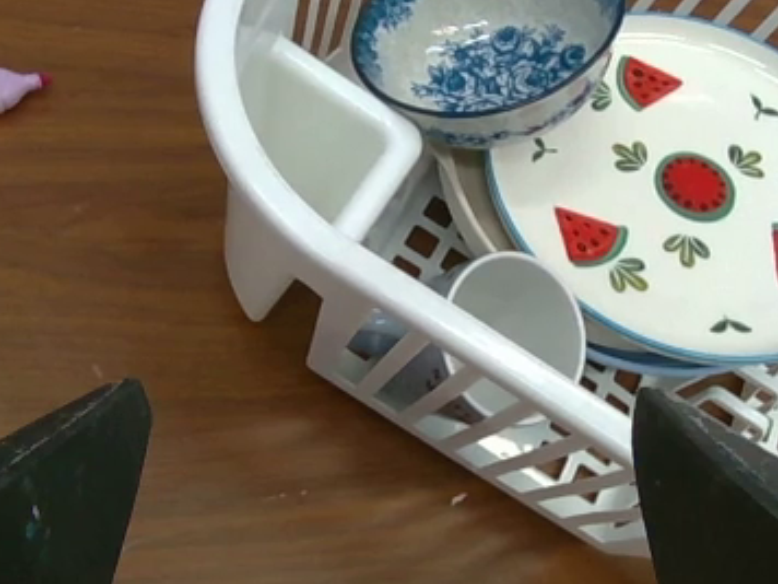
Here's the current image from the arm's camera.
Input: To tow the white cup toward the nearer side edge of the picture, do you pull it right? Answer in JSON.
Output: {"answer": "yes"}
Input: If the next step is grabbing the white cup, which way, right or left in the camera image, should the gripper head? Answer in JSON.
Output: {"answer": "right"}
